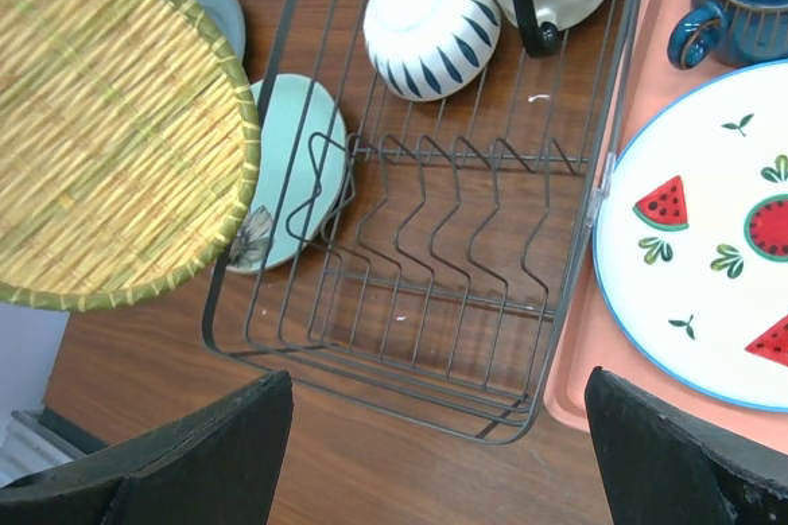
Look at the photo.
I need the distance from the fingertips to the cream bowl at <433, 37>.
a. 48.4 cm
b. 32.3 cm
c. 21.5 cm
b
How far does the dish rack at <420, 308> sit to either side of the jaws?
left by 1.6 cm
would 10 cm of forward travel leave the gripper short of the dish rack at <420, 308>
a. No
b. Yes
b
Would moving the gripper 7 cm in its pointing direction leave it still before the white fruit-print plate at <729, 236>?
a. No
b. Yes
b
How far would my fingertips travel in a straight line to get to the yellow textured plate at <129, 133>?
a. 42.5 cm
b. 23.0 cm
b
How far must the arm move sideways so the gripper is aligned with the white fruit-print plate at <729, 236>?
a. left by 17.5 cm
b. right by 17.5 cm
b
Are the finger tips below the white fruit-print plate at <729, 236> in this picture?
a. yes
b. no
a
